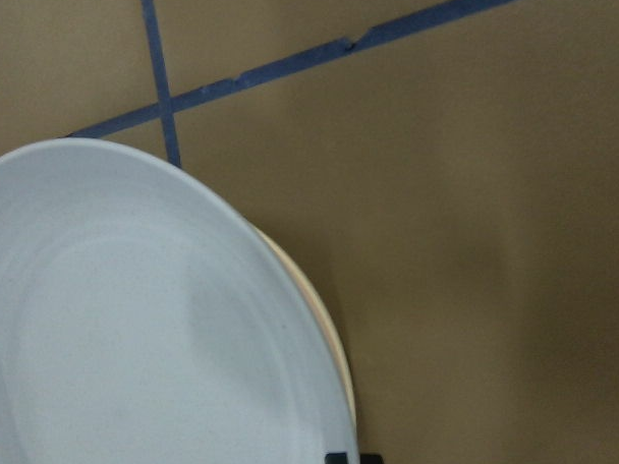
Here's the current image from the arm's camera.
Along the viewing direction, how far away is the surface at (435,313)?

Approx. 0.232 metres.

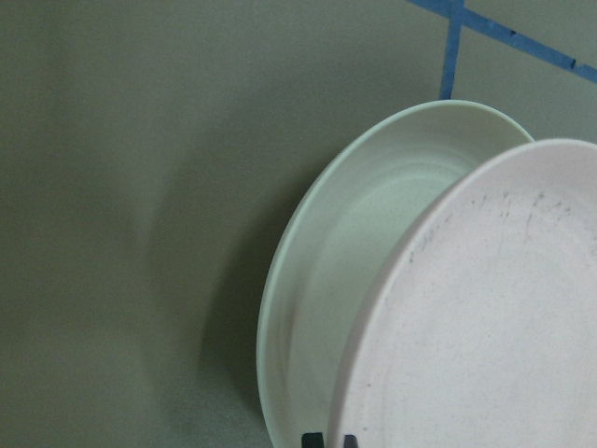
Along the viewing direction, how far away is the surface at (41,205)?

Approx. 0.159 metres.

